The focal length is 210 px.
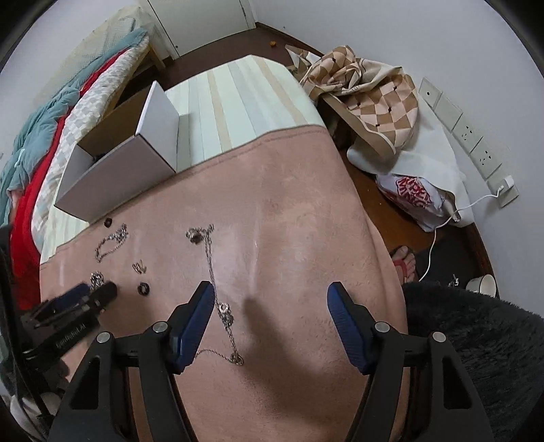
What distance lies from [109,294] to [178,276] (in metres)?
0.093

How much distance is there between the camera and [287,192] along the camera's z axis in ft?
0.566

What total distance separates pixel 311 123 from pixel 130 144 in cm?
18.1

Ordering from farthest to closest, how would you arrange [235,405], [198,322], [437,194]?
[437,194] > [235,405] > [198,322]

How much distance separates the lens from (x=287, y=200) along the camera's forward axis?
0.558 feet

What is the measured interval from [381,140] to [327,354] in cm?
49.7

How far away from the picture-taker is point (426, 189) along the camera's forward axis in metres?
0.389

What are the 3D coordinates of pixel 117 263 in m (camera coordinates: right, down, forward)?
(-0.170, 0.036, 0.186)

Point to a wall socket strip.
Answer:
[469,136]

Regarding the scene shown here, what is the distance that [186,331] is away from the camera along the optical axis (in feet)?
0.230

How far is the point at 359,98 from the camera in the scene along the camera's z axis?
0.516m

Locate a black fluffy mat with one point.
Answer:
(476, 340)

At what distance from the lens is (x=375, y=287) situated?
0.135 meters

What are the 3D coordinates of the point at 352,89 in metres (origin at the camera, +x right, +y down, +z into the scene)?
(0.244, -0.420, 0.485)

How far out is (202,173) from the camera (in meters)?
0.198

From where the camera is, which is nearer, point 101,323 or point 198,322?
point 198,322

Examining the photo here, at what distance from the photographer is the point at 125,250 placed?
0.619 ft

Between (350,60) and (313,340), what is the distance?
28.40 inches

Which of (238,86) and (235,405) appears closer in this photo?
(235,405)

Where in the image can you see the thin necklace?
(226, 316)
